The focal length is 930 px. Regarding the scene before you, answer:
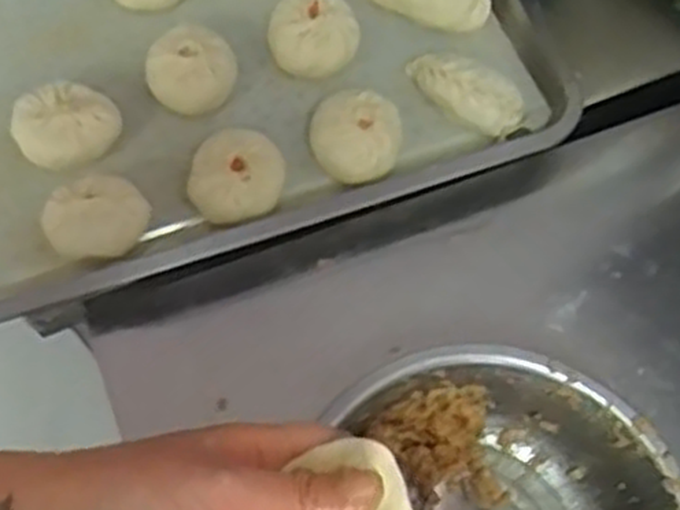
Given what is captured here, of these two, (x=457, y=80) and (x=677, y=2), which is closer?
(x=457, y=80)

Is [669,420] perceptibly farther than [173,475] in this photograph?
Yes

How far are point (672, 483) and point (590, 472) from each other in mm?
69

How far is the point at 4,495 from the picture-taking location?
1.126 feet

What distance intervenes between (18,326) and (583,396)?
13.98 inches

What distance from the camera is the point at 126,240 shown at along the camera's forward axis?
2.025 ft

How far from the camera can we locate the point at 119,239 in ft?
2.013

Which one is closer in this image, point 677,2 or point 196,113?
point 196,113

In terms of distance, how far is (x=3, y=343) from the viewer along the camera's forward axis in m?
0.597

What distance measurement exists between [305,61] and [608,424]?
32.5 cm

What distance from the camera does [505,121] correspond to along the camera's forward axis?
26.07 inches

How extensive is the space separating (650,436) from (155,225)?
0.351m

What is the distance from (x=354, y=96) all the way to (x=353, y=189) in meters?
0.069

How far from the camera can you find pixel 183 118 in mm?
679

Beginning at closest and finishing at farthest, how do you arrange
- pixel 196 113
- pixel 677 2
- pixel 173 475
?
1. pixel 173 475
2. pixel 196 113
3. pixel 677 2

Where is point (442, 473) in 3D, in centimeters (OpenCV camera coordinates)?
(6.4, 13.8, 58.8)

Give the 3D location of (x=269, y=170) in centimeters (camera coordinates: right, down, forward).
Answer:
(-4.8, -5.7, 63.1)

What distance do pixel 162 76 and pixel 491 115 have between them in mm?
235

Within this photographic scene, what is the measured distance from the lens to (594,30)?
2.541 ft

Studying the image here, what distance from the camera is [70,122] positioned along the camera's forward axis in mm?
639

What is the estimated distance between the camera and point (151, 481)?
0.342 m

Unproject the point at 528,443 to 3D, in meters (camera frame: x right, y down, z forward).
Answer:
(0.122, 0.122, 0.605)

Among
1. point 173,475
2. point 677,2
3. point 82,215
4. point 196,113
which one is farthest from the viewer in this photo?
point 677,2
